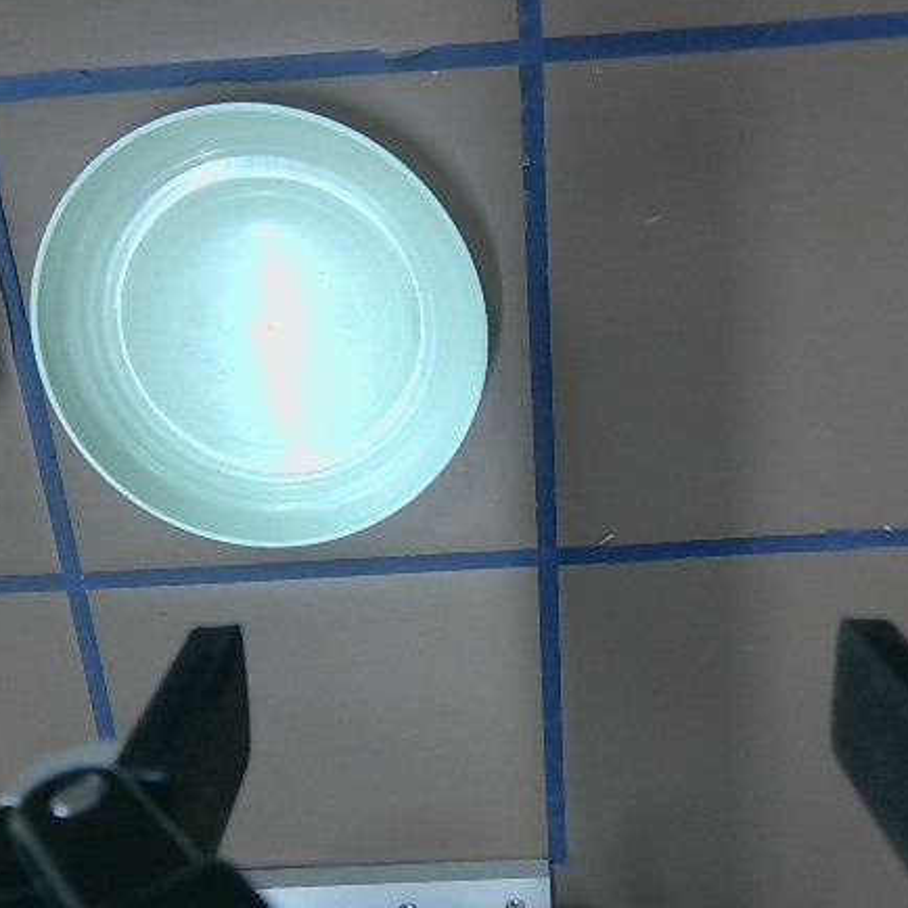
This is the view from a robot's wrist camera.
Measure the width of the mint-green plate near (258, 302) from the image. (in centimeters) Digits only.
20

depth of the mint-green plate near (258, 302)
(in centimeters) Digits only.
44

